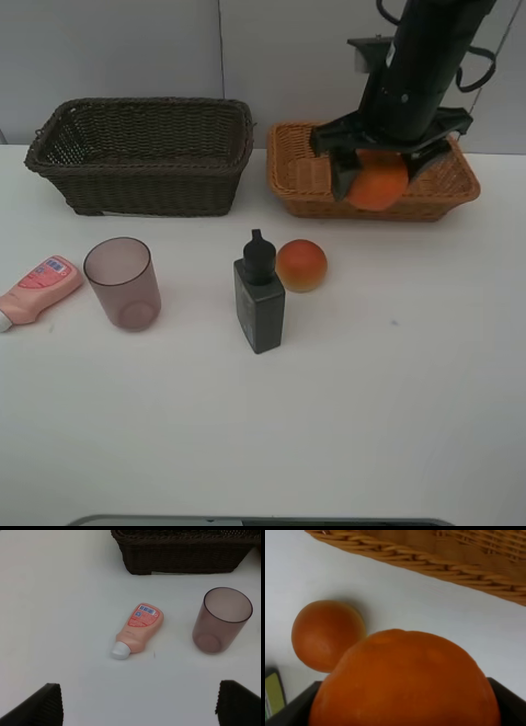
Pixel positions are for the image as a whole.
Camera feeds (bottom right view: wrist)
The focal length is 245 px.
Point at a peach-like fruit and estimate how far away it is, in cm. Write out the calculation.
Pixel: (326, 634)
Endpoints: (298, 658), (350, 606)
Apparent span = sqrt((350 - 298)**2 + (658 - 606)**2) = 74 px
Actual span ~ 6.5 cm
Distance from the camera = focal length * actual span / apparent span = 245 * 6.5 / 74 = 21.5 cm
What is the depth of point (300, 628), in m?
0.206
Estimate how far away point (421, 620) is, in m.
0.254
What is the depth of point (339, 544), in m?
0.178
